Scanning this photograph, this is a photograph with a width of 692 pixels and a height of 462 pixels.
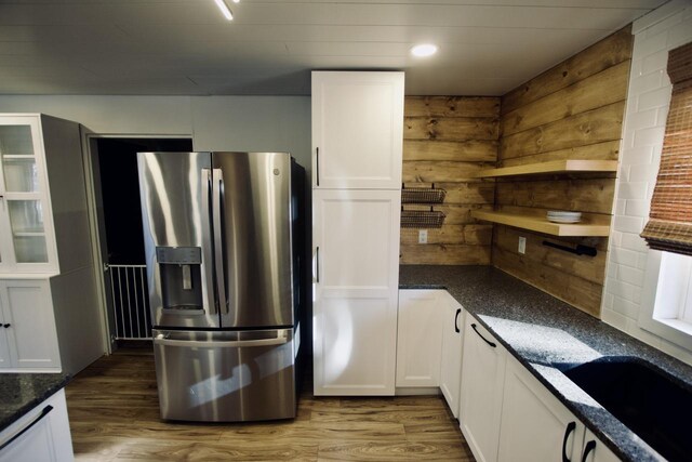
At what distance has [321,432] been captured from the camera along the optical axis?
6.39 ft

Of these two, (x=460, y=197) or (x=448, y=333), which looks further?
(x=460, y=197)

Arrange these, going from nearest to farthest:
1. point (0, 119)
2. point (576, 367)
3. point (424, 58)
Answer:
point (576, 367)
point (424, 58)
point (0, 119)

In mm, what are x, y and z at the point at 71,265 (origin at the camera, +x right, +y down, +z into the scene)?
(-2279, 288, 2494)

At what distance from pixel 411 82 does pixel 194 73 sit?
152cm

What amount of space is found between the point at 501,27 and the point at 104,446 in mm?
3193

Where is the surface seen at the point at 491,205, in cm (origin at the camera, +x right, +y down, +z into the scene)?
(124, -22, 256)

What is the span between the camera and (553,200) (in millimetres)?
1903

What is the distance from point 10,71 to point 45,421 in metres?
2.39

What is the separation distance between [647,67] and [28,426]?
8.76ft

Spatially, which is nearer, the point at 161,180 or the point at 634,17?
the point at 634,17

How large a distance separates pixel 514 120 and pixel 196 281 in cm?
253

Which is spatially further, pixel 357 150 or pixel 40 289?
pixel 40 289

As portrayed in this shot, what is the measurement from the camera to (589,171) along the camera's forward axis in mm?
1505

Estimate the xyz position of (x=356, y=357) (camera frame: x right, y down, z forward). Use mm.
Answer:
(73, 904, 2143)

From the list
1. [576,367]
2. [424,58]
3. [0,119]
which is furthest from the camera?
[0,119]

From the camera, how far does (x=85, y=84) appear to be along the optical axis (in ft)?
7.58

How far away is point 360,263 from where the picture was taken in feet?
6.70

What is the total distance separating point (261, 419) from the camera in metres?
2.00

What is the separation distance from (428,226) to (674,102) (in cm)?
157

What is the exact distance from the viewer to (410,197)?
2.51 meters

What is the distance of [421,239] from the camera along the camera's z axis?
8.42 feet

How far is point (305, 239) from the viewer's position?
261cm
